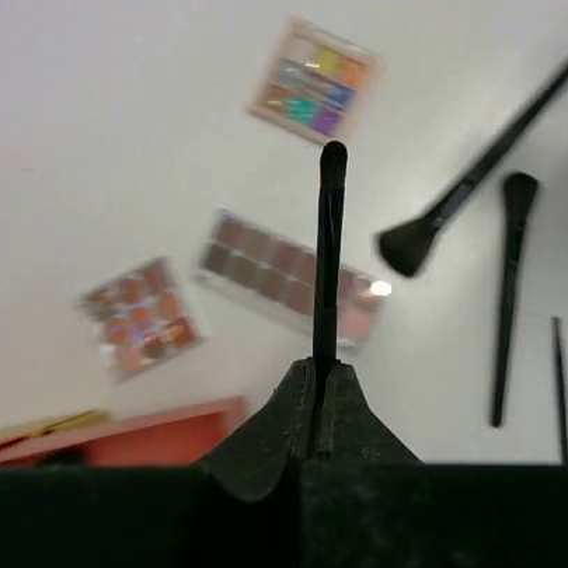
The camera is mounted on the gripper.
Prompt: What's the grasp width for the multicoloured palette @ 313,89?
(A) 10.8 cm (B) 6.7 cm
Response: B

Prompt: How wide is the small palette @ 142,324, so I know how far to open the claw?
(A) 3.2 cm (B) 6.6 cm (C) 13.8 cm (D) 28.8 cm
Response: B

Prompt: please estimate depth for the small palette @ 142,324
(A) 38.3 cm (B) 24.3 cm
Response: A

